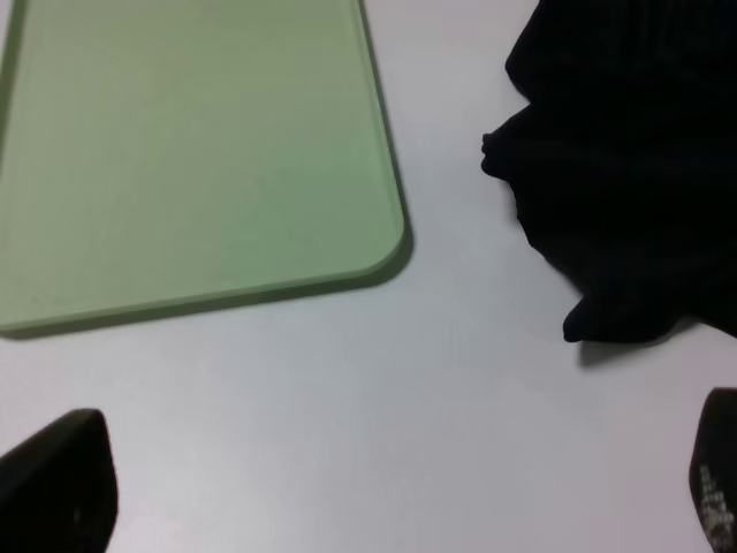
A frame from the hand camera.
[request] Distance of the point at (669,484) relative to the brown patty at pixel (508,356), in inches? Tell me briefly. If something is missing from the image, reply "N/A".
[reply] N/A
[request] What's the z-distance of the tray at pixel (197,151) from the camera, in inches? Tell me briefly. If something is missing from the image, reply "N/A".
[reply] 18.1 inches from the camera.
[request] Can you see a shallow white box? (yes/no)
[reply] No
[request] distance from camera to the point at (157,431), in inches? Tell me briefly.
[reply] I'd estimate 14.6 inches.
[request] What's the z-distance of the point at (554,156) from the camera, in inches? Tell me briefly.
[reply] The depth is 15.2 inches.
